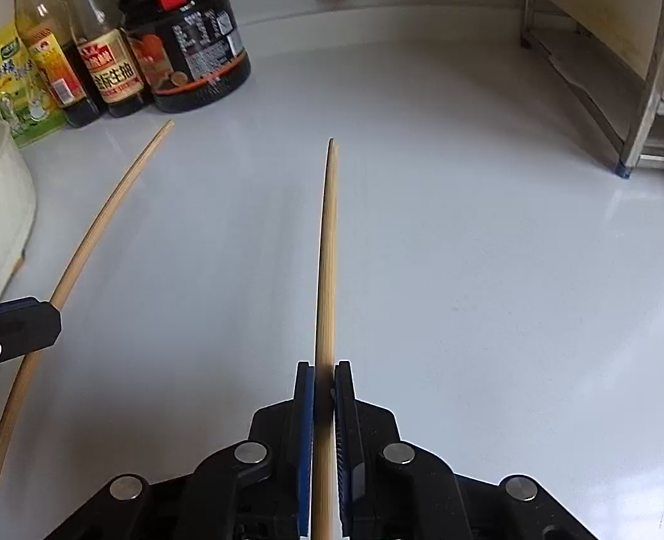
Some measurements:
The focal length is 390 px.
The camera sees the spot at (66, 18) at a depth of 11 inches.
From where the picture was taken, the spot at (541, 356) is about 6 inches away.
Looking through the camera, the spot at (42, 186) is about 12 inches away.
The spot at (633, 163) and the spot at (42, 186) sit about 20 inches from each other.
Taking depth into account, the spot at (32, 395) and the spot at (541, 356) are 11 inches apart.
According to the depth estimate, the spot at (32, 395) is 7 inches from the camera.
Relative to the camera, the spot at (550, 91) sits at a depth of 11 inches.
